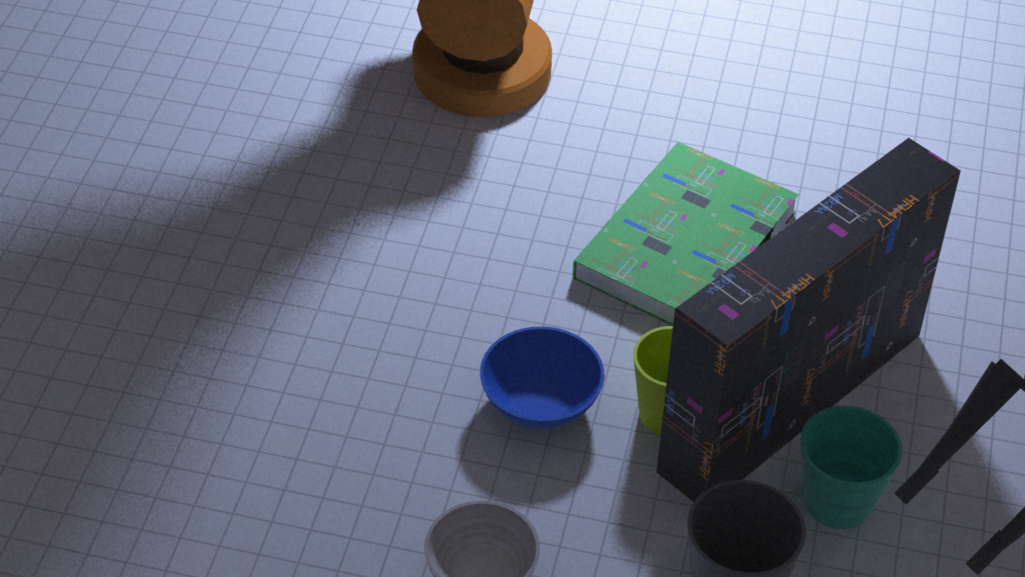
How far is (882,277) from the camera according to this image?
1638mm

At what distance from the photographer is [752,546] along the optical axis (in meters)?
1.564

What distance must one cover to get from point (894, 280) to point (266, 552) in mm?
570

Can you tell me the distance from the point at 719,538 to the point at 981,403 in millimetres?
239

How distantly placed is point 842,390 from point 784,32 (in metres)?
0.503

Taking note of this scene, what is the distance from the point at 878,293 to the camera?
1.650 meters

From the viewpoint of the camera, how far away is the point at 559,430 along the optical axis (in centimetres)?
169.8

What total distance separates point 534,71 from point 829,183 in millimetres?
312

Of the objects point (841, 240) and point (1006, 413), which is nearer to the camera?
point (841, 240)

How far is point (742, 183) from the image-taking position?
1877 mm

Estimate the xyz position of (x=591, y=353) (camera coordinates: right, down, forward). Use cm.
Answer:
(6.8, 5.7, 171.1)

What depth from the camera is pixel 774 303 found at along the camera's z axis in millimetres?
1523

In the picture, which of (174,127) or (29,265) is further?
(174,127)

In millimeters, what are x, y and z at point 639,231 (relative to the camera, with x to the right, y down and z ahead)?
(118, -53, 1832)

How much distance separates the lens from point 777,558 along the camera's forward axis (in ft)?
5.075

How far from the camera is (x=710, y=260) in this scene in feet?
5.928

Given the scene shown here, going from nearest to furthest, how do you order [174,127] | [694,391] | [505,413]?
[694,391], [505,413], [174,127]
